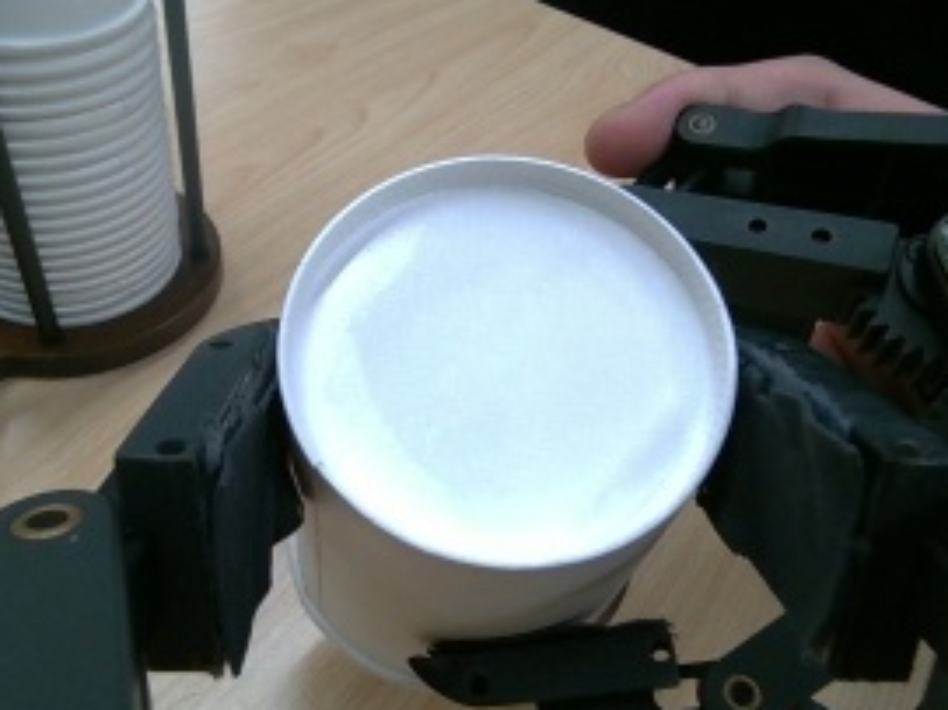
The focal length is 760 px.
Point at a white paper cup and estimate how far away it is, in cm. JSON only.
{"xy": [508, 337], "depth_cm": 9.1}
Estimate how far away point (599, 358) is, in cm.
9.0
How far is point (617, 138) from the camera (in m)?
0.144
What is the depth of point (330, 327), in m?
0.092
